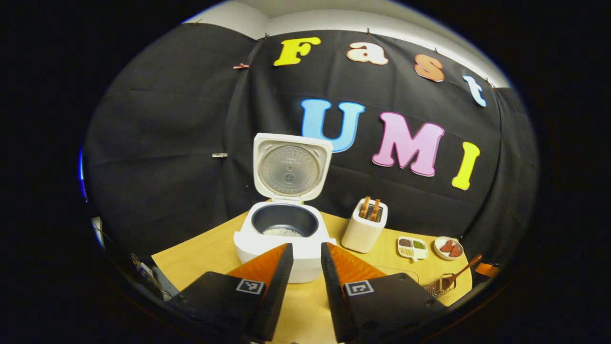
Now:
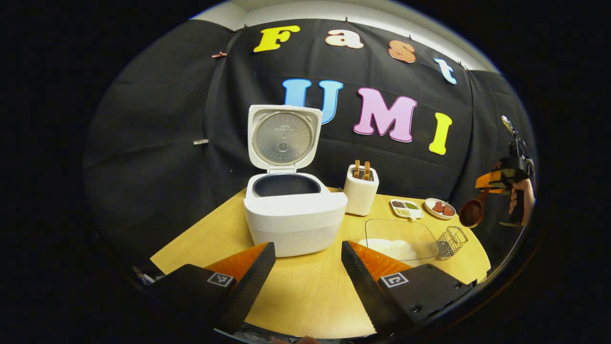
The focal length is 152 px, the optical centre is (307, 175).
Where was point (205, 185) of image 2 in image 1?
[220, 196]
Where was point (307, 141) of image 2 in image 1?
[314, 174]
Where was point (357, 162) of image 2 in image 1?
[367, 199]
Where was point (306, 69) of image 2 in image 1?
[326, 89]
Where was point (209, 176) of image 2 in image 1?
[225, 188]
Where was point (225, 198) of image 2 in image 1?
[237, 212]
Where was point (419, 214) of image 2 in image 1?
[423, 254]
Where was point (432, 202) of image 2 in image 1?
[442, 241]
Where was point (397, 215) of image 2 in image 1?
[399, 255]
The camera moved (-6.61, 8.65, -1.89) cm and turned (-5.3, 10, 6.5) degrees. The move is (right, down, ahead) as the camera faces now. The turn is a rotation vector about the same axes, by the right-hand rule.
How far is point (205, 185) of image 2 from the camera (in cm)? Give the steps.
Match in image 1: (220, 196)
Lens distortion: too large to triangulate
Depth by eye ≈ 84.3 cm
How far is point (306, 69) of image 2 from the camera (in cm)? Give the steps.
Match in image 1: (326, 89)
Lens distortion: too large to triangulate
Depth by eye ≈ 64.6 cm
